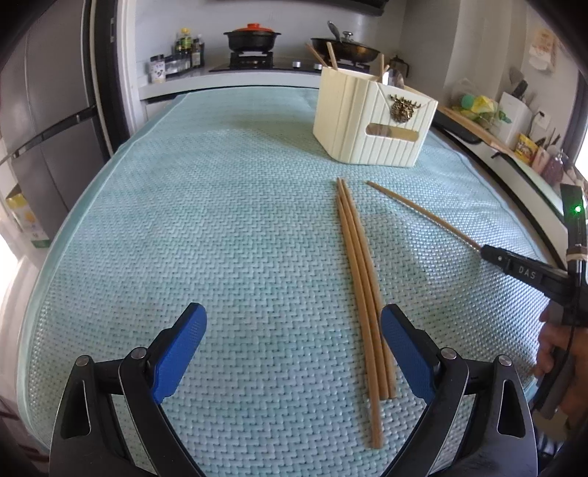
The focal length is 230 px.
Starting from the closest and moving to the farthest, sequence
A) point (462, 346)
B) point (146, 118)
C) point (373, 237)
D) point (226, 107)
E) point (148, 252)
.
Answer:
point (462, 346) < point (148, 252) < point (373, 237) < point (226, 107) < point (146, 118)

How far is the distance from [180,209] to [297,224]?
4.79 inches

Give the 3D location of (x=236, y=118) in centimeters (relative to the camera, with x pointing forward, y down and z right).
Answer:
(39.8, -24.9, -11.1)

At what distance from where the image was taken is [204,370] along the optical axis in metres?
0.12

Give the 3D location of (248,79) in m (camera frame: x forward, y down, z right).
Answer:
(0.593, -0.537, -0.144)

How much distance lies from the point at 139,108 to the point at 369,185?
80.9cm

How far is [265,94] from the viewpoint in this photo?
0.55 meters

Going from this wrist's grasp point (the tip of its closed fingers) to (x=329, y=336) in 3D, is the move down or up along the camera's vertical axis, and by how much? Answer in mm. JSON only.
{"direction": "down", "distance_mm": 28}

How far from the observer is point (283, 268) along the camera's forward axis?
0.18 meters

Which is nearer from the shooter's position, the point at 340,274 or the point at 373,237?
the point at 340,274

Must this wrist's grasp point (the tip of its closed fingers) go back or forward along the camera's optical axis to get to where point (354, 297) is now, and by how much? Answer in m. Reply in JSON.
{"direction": "forward", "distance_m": 0.034}

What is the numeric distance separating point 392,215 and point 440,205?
0.11m

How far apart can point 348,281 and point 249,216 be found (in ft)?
0.36

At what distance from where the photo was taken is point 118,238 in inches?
7.05

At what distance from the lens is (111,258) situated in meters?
0.16

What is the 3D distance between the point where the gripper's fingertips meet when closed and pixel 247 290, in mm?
45

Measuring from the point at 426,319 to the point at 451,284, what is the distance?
57mm

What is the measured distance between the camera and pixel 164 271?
0.533ft

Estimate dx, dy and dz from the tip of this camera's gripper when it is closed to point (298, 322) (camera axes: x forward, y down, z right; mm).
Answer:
(17, 19, 5)

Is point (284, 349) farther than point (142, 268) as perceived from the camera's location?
No

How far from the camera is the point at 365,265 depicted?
0.18m

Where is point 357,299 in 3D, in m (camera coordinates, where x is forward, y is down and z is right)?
(0.161, 0.042, 0.048)

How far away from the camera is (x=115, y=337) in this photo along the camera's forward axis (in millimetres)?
118

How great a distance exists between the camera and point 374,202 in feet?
0.80

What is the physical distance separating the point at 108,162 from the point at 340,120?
0.38 meters

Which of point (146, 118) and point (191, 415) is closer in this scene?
point (191, 415)

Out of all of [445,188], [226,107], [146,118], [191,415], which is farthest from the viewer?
[146,118]
